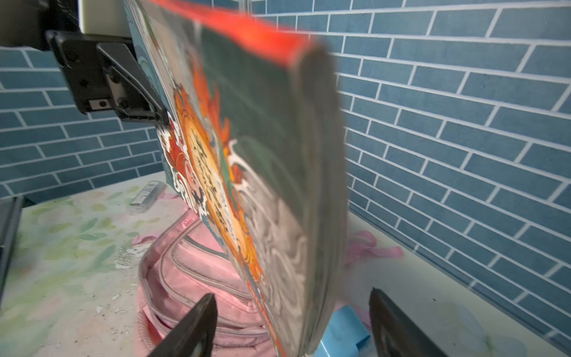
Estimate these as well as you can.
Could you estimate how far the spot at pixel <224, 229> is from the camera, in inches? 5.2
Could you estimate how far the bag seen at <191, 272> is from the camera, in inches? 13.4
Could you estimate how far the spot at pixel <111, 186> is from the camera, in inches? 24.8
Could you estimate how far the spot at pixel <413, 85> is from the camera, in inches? 16.9
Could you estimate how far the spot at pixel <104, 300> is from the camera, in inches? 14.4
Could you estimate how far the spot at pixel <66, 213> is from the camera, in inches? 20.8
